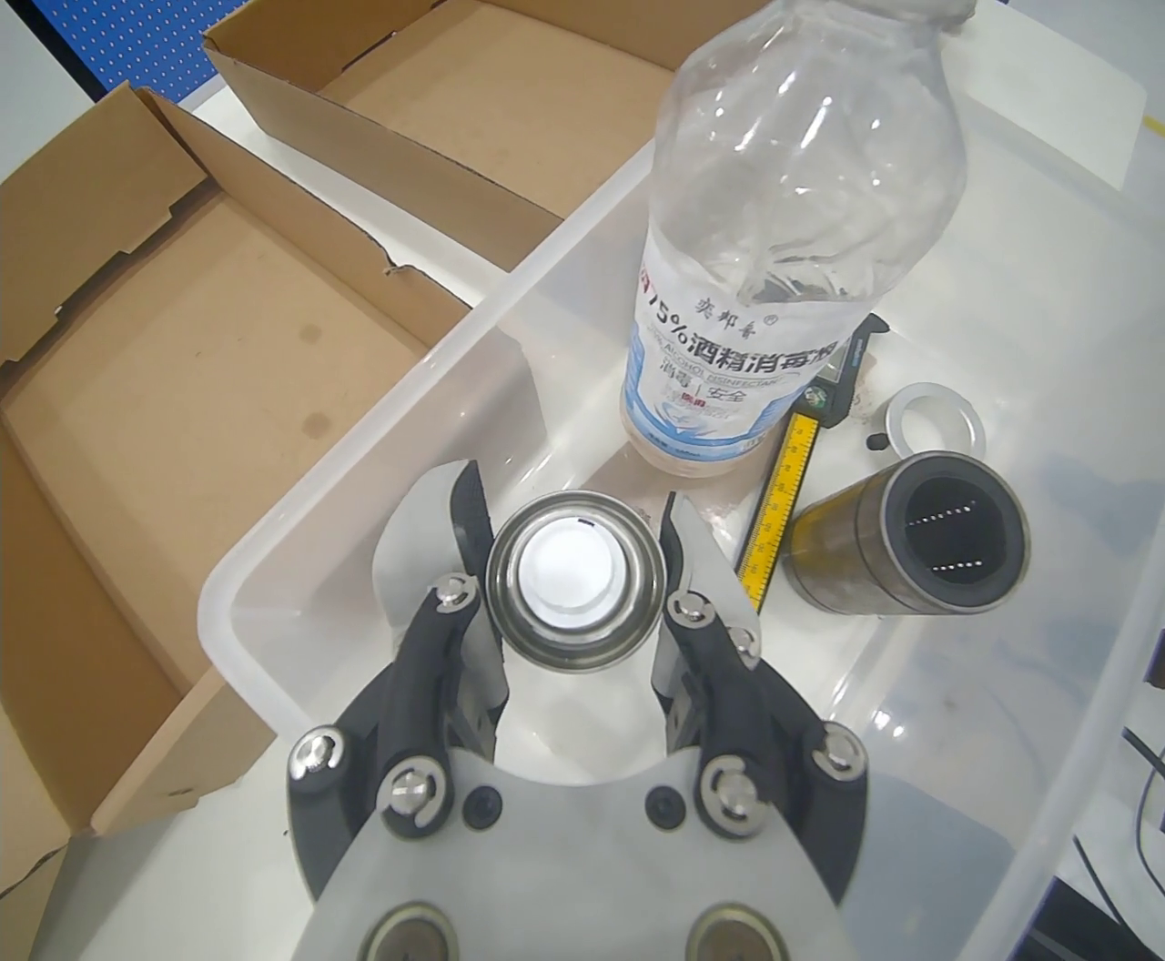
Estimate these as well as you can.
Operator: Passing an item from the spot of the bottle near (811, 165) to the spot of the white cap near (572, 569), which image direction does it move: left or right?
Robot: Left
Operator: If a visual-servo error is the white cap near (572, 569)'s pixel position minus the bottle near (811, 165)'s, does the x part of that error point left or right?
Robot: Left
